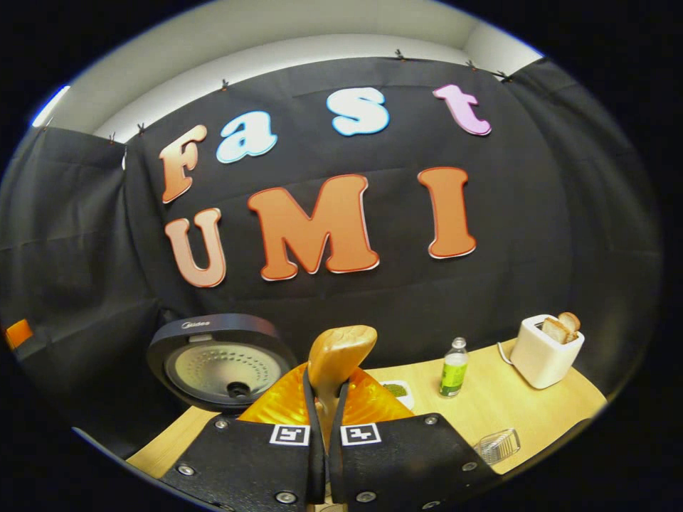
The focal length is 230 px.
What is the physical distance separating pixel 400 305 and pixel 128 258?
1.13m

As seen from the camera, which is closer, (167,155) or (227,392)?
(227,392)

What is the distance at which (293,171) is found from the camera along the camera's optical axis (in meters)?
0.64

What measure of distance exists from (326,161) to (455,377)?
0.74 m

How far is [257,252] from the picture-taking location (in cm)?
68.4

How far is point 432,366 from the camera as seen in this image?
612 millimetres

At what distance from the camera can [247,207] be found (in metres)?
0.66

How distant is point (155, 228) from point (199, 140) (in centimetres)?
47.8

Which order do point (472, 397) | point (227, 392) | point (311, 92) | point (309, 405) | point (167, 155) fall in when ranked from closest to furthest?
1. point (309, 405)
2. point (227, 392)
3. point (472, 397)
4. point (311, 92)
5. point (167, 155)

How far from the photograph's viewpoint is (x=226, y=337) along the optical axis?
0.23 meters

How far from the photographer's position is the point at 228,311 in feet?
2.46

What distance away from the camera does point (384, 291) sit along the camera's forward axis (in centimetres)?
66.7

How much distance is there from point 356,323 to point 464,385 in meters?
0.41

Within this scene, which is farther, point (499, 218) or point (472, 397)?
point (499, 218)

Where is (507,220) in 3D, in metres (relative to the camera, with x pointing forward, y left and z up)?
(0.597, -0.553, 0.134)

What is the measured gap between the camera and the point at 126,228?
0.69m

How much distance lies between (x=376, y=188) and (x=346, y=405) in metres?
0.62

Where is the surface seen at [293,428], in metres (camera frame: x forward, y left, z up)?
(0.061, 0.016, -0.075)

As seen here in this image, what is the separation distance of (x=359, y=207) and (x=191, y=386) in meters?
0.62

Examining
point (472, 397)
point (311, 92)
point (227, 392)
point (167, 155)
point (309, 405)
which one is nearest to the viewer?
point (309, 405)

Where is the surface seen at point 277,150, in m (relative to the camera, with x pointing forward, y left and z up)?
(0.632, 0.196, 0.384)

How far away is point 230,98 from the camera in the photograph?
0.62 m

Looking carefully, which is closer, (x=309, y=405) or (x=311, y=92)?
(x=309, y=405)
